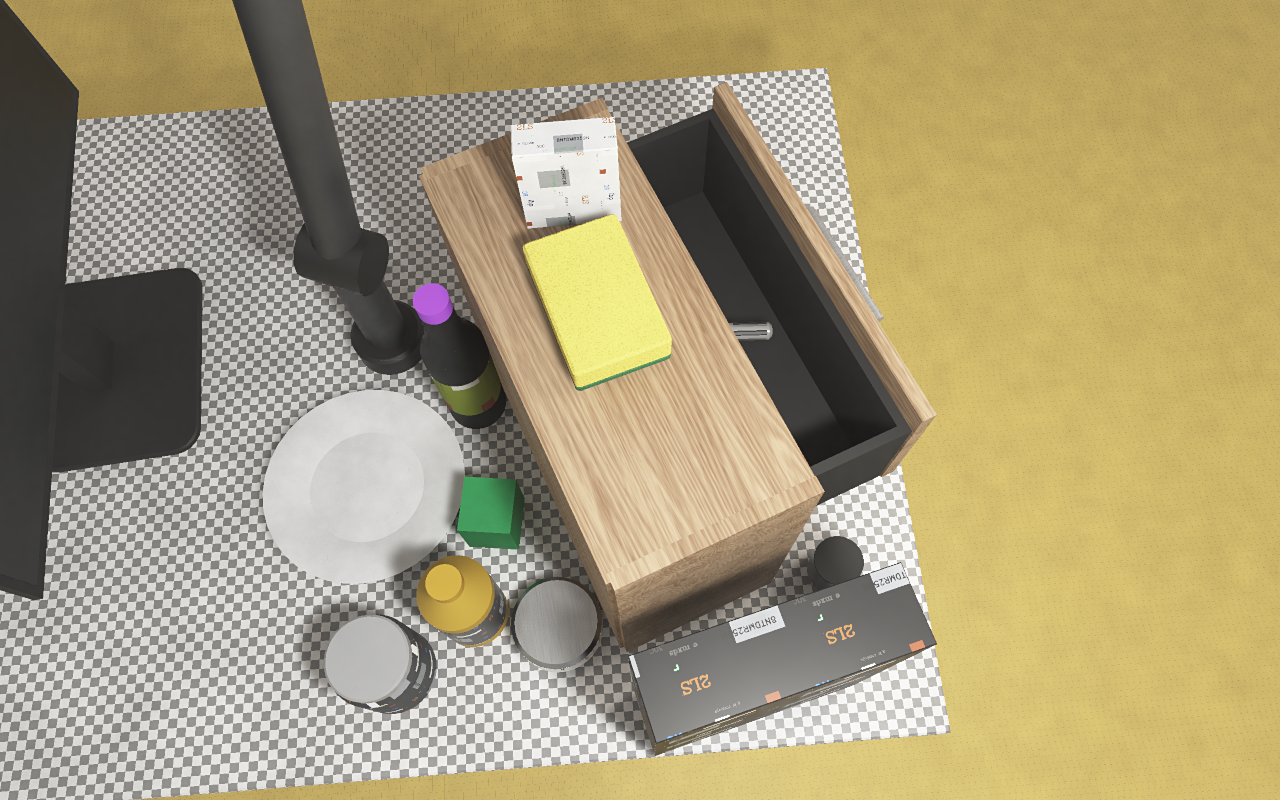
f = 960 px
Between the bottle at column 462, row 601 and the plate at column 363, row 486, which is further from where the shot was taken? the plate
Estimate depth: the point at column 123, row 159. approx. 113.0 centimetres
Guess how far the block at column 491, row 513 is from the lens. approx. 89.6 centimetres
